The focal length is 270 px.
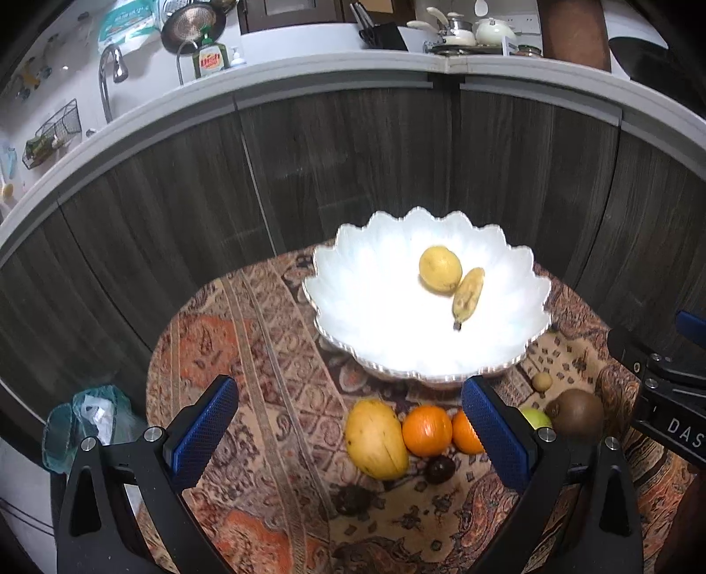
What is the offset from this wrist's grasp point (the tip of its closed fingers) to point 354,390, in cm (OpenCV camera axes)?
(0.5, 5.8, 13.7)

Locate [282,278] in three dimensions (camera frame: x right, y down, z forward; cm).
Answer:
(-10.5, -3.3, 41.2)

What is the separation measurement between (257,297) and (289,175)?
23.9 cm

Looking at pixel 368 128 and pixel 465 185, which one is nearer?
pixel 368 128

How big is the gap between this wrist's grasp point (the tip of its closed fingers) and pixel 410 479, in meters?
0.144

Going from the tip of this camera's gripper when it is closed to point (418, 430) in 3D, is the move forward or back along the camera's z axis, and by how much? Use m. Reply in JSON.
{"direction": "forward", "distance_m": 0.064}

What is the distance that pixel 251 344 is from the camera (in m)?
0.321

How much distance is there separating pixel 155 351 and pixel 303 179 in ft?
1.290

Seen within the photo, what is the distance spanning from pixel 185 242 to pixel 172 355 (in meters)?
0.241

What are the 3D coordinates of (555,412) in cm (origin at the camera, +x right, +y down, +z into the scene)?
(19.1, 10.5, 18.2)

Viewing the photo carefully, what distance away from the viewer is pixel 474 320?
0.303 metres

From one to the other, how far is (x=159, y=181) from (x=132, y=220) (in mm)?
92

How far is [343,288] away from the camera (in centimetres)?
34.0

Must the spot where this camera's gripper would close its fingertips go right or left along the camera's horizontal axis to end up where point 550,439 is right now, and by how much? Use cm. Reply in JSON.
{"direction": "right", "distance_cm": 6.2}

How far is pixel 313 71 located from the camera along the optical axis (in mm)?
330

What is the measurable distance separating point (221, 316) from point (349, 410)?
233 millimetres

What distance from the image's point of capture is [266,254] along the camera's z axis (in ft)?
1.772

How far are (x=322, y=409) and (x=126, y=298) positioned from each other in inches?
20.09

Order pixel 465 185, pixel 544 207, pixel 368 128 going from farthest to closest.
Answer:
pixel 465 185, pixel 368 128, pixel 544 207

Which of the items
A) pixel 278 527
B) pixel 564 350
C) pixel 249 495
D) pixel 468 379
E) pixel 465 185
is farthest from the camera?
pixel 465 185

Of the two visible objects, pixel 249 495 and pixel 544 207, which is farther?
pixel 544 207

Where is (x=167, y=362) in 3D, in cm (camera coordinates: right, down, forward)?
(-25.0, 8.7, 30.5)

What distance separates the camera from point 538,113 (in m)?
0.283

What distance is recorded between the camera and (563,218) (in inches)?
13.29

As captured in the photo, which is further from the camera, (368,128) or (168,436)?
(368,128)

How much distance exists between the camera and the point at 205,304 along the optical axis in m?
0.385

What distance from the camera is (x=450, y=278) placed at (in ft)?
1.042
